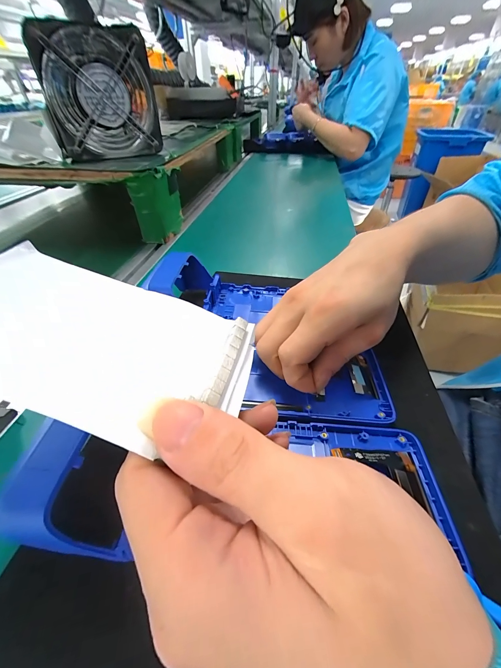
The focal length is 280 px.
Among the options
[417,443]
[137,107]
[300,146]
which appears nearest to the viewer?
[417,443]

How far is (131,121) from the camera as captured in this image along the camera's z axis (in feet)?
1.444

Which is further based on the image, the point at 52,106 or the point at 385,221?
the point at 385,221

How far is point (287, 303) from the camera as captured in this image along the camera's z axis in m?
0.202

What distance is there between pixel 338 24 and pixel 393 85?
0.815 ft

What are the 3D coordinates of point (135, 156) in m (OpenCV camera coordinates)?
(-0.193, -0.297, 0.464)

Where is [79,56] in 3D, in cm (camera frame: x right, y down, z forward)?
(-22.5, -36.4, 36.3)

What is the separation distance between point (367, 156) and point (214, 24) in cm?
111.9

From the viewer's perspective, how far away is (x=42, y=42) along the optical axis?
1.131 ft

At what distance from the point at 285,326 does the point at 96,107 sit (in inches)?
18.21

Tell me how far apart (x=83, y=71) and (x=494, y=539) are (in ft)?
2.334

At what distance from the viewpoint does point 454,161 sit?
2.133 meters

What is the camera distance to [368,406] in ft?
0.663

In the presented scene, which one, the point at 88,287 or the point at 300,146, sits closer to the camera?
the point at 88,287

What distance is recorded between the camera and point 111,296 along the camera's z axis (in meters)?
0.139

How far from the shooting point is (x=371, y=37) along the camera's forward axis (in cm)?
88.7

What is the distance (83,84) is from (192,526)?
21.70 inches

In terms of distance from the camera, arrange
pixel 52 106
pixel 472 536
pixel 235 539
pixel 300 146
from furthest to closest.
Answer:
pixel 300 146 > pixel 52 106 > pixel 472 536 > pixel 235 539

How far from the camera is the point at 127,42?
0.379 meters

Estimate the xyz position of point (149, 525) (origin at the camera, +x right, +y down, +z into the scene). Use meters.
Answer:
(-0.027, 0.052, 0.075)

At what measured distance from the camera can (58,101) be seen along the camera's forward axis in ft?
1.319

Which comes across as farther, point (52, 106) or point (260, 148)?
point (260, 148)

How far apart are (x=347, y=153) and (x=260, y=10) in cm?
92.0
